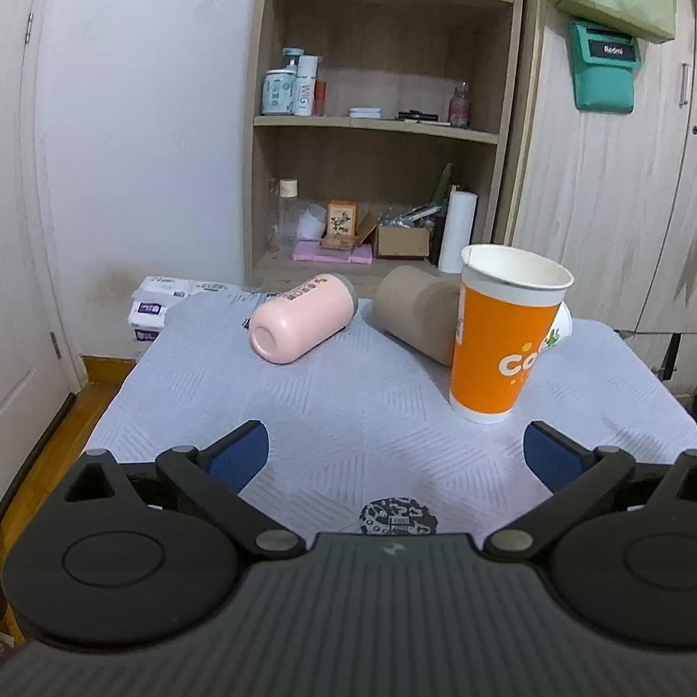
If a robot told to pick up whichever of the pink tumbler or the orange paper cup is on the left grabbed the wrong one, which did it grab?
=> The orange paper cup
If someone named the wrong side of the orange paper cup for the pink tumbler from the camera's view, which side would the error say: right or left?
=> Right
